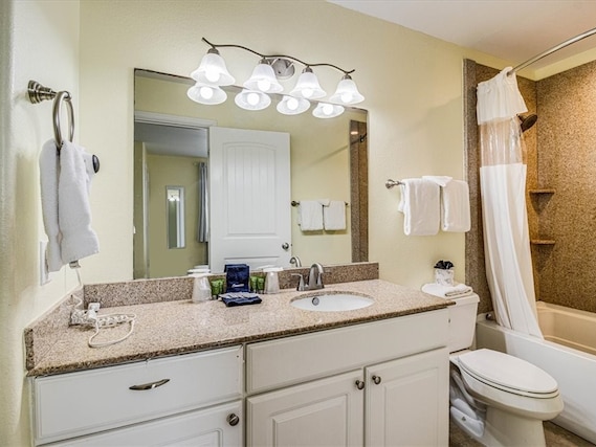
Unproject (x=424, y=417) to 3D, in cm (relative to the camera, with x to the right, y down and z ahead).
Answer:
(55, 84, 133)

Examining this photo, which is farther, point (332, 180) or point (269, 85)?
point (332, 180)

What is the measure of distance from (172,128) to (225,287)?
78cm

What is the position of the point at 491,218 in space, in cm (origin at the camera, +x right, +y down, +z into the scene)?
(136, -4, 213)

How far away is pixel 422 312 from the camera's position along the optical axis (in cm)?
131

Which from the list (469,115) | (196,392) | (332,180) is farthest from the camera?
(469,115)

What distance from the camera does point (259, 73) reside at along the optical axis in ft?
4.90

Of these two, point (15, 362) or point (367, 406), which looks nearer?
point (15, 362)

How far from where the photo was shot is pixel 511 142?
2.05 m

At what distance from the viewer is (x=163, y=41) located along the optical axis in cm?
144

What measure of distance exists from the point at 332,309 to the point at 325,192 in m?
0.65

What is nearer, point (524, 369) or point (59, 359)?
point (59, 359)

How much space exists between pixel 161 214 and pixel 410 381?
1.31 metres

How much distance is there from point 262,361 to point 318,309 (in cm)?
56

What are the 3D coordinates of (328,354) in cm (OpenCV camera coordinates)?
(11, 47, 112)

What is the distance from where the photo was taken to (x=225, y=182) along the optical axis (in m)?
1.56

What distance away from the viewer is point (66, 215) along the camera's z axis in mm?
870

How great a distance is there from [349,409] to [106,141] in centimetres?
146

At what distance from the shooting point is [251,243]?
162 cm

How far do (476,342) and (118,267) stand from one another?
2.34 meters

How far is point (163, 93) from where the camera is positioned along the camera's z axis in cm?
145

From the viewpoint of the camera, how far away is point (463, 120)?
87.0 inches

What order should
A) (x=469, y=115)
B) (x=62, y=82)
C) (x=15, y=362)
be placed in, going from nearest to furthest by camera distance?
(x=15, y=362), (x=62, y=82), (x=469, y=115)
